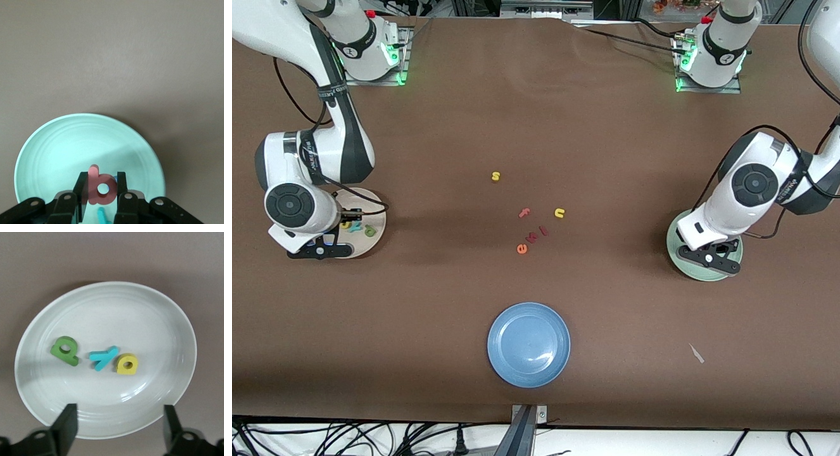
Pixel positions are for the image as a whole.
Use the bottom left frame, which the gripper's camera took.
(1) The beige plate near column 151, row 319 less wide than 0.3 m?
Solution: Yes
